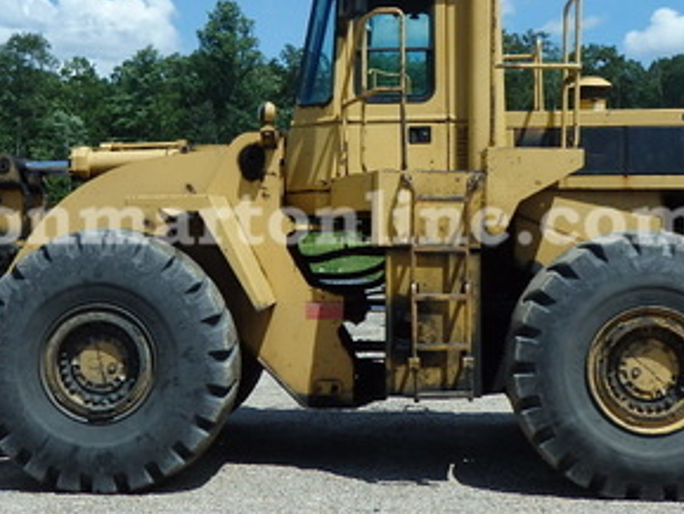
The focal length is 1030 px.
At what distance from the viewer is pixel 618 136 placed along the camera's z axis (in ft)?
20.0

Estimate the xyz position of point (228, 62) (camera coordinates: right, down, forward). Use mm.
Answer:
(-6594, -11271, 59374)

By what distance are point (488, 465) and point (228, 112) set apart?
180 feet

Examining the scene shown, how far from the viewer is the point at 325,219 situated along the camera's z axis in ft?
20.7

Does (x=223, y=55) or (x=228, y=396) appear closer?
(x=228, y=396)

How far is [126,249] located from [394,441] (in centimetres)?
253

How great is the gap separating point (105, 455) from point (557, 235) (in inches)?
112

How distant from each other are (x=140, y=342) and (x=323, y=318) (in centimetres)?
108

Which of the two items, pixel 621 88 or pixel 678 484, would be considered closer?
pixel 678 484

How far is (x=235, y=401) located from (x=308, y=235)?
44.2 inches

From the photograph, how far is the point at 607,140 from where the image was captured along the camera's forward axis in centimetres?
611

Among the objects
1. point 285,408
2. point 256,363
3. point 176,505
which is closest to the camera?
point 176,505

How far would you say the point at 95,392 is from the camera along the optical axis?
5.76 m

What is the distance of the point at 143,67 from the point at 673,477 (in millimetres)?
66549

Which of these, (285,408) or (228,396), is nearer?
(228,396)

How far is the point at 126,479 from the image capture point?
5.62 m

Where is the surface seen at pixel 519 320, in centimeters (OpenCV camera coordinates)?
(96, 34, 562)

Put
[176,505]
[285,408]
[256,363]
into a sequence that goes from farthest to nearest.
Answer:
1. [285,408]
2. [256,363]
3. [176,505]

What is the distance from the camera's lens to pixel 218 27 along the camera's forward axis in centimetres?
5928

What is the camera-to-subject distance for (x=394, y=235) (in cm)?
589

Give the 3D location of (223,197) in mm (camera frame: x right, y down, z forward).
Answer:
(-719, -361, 6241)

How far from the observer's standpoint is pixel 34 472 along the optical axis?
5.63 m

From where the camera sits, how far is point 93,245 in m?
5.78
